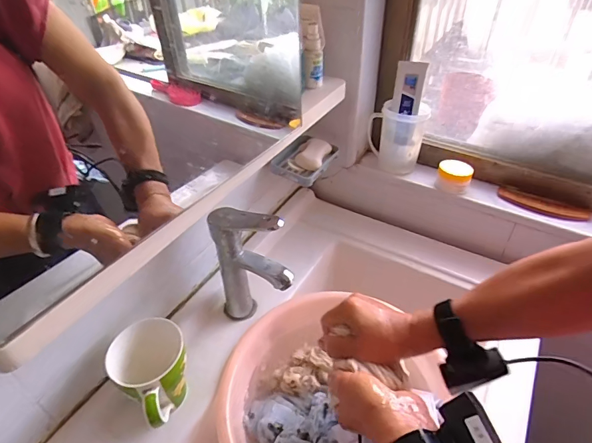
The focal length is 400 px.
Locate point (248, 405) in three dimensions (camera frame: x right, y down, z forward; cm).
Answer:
(-6.8, 26.7, 59.1)

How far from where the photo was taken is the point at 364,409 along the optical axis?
1.275 ft

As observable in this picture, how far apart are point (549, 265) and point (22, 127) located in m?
0.734

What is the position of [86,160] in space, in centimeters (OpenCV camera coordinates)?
(-48.4, -14.2, 91.1)

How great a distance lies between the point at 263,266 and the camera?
0.547m

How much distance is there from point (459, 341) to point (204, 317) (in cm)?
37.6

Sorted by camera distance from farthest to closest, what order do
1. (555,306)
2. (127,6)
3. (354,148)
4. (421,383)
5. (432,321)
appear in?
(127,6) > (354,148) > (421,383) > (432,321) > (555,306)

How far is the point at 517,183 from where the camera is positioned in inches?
27.95

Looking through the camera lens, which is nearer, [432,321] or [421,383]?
[432,321]

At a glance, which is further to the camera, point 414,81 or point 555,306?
point 414,81

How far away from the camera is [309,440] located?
0.497 meters

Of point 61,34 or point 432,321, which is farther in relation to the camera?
point 61,34

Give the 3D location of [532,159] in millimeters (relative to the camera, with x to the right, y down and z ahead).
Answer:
(420, -111, 697)

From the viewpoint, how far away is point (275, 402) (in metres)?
0.584

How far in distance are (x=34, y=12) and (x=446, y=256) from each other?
782 mm

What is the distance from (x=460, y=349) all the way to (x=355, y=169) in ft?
1.393

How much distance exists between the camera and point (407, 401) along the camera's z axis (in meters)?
0.388

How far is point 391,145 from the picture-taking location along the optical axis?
0.728 metres

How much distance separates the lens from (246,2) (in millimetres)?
1708

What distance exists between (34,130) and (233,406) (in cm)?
52.9

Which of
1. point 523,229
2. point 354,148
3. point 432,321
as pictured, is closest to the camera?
point 432,321

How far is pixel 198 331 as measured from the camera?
2.026ft

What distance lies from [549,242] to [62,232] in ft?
2.492
